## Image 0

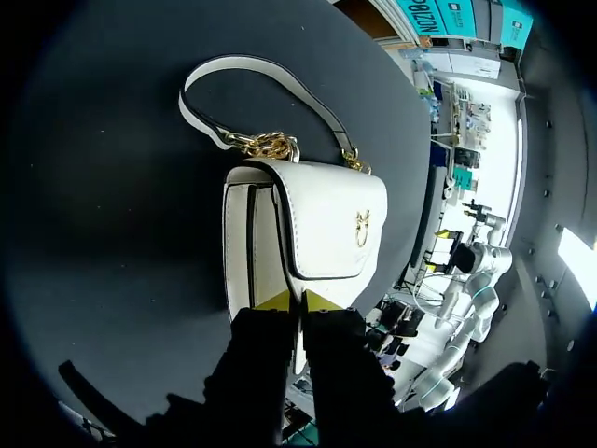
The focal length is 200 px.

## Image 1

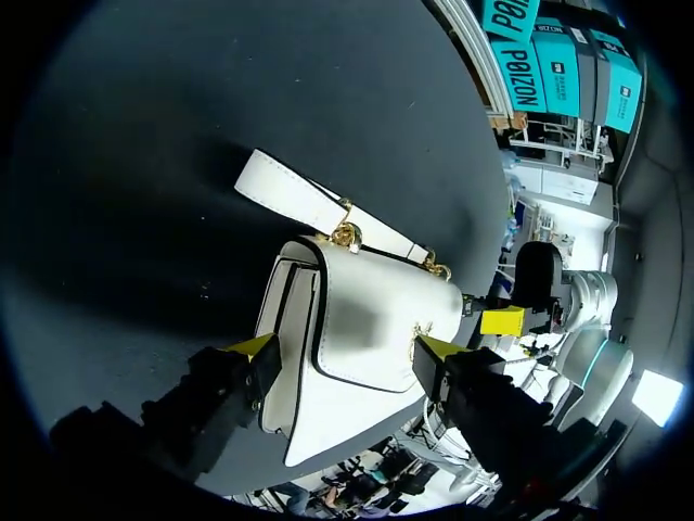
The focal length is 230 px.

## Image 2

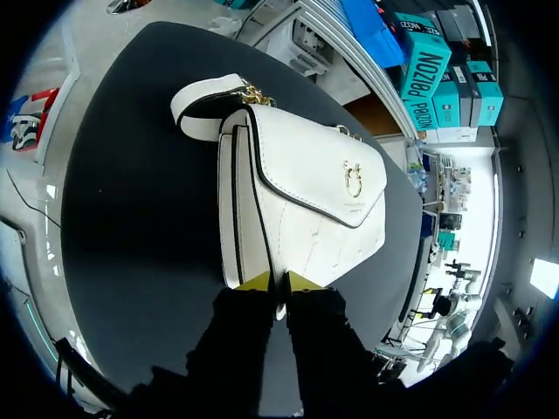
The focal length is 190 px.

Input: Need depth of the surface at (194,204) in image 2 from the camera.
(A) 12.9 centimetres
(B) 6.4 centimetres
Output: (A) 12.9 centimetres
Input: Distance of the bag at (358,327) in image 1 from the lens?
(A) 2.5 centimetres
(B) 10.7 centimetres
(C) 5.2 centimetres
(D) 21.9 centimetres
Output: (B) 10.7 centimetres
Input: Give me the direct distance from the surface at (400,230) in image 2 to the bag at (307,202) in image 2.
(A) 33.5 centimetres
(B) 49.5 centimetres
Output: (B) 49.5 centimetres
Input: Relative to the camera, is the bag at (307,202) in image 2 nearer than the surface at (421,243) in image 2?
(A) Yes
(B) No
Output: (A) Yes
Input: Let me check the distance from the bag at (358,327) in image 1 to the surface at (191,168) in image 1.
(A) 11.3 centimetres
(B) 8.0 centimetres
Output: (A) 11.3 centimetres
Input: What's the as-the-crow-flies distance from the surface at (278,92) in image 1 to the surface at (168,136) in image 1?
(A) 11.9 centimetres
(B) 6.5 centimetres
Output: (B) 6.5 centimetres
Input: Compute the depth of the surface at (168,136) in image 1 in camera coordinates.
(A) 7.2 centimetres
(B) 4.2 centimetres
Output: (A) 7.2 centimetres
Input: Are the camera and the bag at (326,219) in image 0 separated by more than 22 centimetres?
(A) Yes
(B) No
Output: (B) No
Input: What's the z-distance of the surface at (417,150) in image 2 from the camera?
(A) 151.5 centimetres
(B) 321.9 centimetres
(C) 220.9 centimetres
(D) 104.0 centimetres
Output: (B) 321.9 centimetres
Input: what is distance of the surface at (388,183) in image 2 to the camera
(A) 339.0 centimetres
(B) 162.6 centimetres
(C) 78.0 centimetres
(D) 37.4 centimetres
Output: (D) 37.4 centimetres
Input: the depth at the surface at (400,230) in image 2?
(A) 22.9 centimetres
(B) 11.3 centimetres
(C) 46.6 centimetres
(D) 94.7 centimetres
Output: (C) 46.6 centimetres
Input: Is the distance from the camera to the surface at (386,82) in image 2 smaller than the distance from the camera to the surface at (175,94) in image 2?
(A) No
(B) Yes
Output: (A) No
